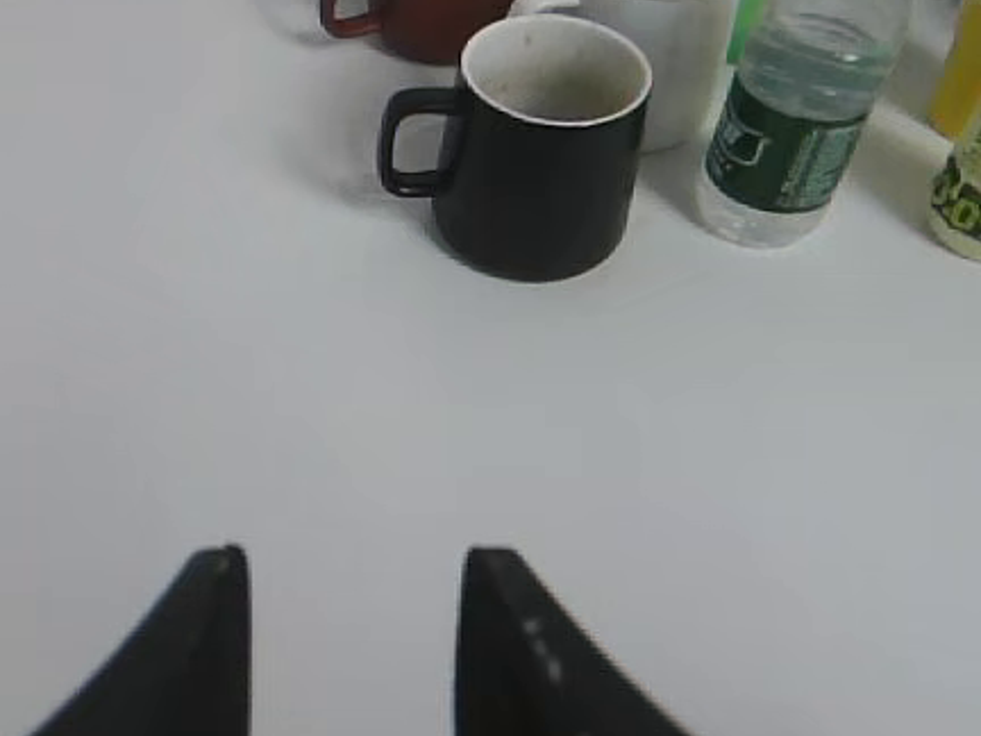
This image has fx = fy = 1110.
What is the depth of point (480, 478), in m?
0.421
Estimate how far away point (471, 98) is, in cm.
46.0
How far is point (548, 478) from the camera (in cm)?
42.2
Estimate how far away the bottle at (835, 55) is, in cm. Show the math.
Physical size ≈ 5.3 cm
Opposite edges: (762, 22), (884, 77)
Apparent size = √((884 − 762)² + (77 − 22)²) = 134 px
Depth = focal length × physical size ÷ apparent size = 1110 × 5.3 ÷ 134 = 43.9 cm
